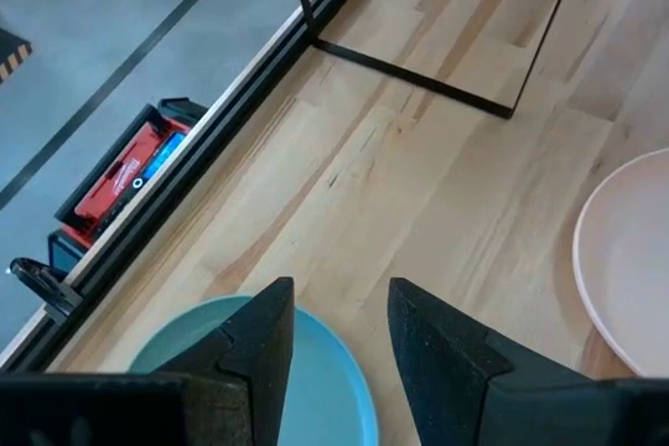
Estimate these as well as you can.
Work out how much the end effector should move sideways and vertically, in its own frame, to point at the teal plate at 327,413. 1 mm to the right, then 153 mm down
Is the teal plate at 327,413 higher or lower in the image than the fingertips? lower
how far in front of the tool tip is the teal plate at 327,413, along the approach approximately 112 mm
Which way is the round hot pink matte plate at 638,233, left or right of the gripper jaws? right
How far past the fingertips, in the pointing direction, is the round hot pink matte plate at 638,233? approximately 164 mm
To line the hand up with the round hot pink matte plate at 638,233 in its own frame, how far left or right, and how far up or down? 220 mm to the right, then 44 mm down
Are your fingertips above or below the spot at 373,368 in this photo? above
